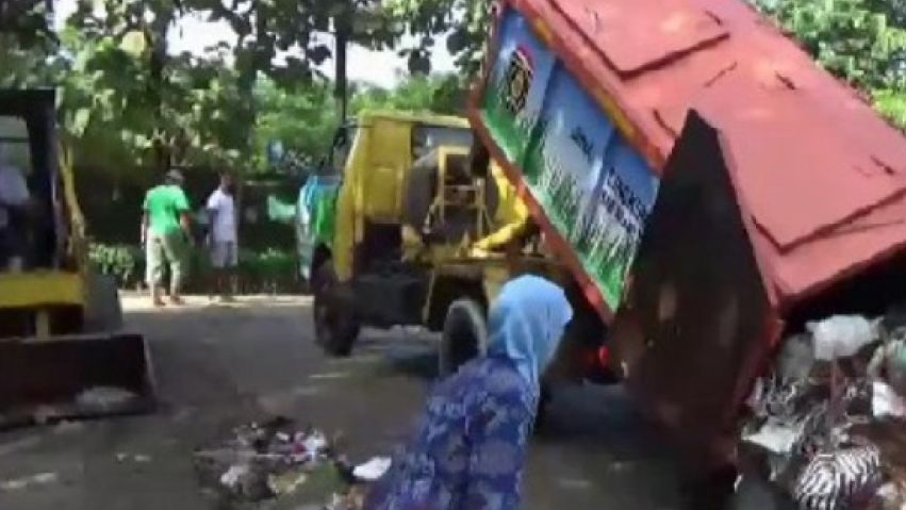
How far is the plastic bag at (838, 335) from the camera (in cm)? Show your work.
Opposite edges: (811, 344), (879, 325)
Physical size ≈ 27.0 cm
Size in pixels = √((879 - 811)² + (344 - 325)²) = 71 px
Focal length ≈ 1400 px
Distance from the camera = focal length × physical size / size in pixels = 1400 × 27.0 / 71 = 532.4 cm
